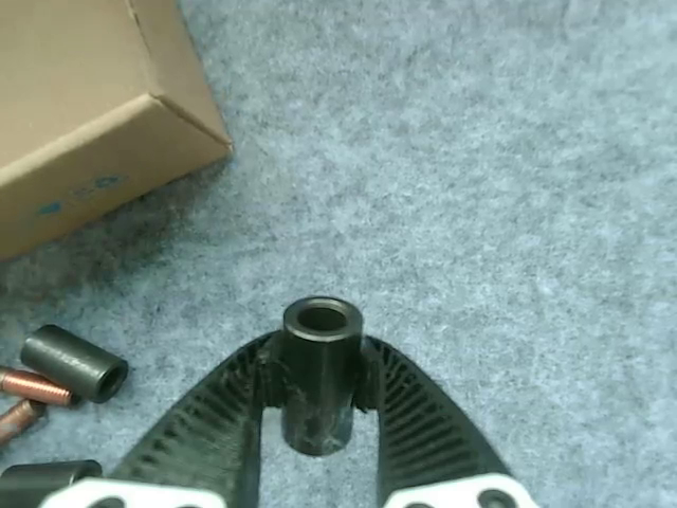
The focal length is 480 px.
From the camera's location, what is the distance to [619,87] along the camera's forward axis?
160 mm

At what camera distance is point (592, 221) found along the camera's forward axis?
0.525ft

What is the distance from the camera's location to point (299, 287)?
0.176 m

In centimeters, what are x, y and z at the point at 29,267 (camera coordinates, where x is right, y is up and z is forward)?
(-13.2, -0.5, 19.5)

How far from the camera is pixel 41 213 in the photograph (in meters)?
0.170

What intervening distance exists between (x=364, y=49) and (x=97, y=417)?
6.87 inches

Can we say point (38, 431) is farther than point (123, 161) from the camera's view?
Yes

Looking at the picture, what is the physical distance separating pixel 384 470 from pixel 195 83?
5.65 inches

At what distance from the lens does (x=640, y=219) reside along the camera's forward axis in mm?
158

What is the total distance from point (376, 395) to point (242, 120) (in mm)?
121

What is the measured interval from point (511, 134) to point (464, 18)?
45 millimetres

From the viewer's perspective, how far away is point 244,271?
0.590ft

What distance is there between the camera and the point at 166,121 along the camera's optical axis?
0.142 metres

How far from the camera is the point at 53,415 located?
19.1 cm

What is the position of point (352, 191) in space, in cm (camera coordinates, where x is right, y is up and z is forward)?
(0.1, 2.3, 17.4)

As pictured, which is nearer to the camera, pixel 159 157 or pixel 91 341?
pixel 159 157

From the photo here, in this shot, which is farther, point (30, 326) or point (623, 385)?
point (30, 326)

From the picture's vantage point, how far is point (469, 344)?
16.5 centimetres

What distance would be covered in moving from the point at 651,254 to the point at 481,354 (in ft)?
0.209

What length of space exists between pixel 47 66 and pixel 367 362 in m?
0.184

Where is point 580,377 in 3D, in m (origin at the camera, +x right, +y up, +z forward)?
(0.076, -0.041, 0.159)
